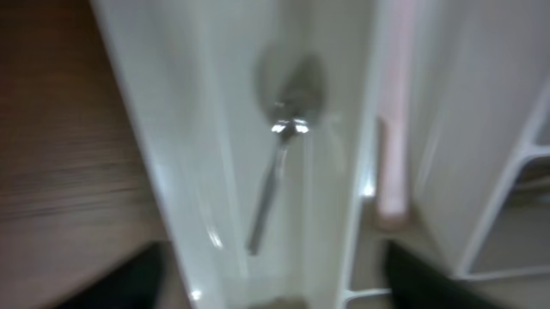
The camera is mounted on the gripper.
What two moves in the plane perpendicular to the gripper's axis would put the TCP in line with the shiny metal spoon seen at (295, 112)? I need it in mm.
right by 12 mm, then up by 23 mm

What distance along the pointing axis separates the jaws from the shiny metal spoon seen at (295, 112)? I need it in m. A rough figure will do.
roughly 0.09 m

